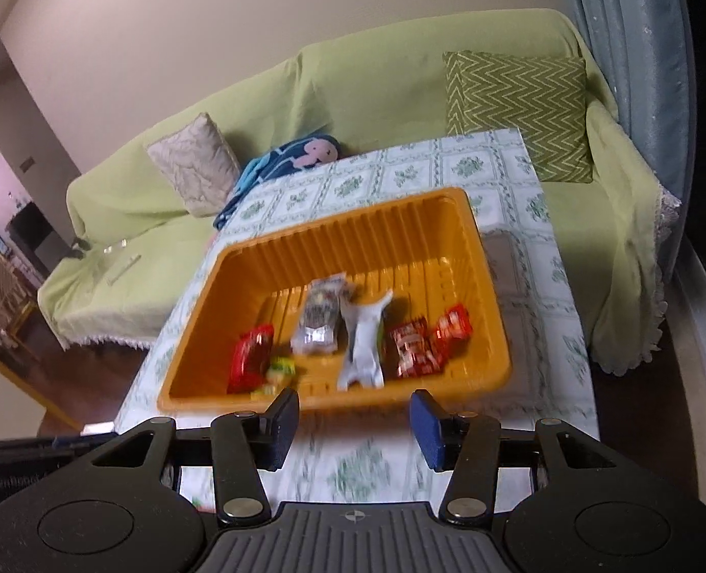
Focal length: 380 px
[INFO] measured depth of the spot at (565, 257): 0.787 metres
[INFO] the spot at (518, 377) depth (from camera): 0.264 metres
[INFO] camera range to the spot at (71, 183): 1.888 metres
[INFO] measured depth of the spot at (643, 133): 0.705 metres
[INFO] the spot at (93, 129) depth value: 1.772 metres
